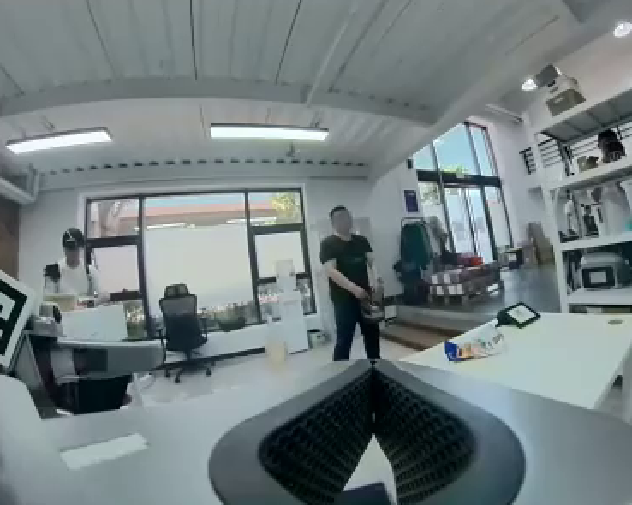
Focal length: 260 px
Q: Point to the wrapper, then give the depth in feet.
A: <480, 343>, 2 feet
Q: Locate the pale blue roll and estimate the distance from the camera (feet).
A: There isn't a pale blue roll in this view.
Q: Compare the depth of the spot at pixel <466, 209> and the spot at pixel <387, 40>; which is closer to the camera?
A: The closer one is the spot at pixel <387, 40>.
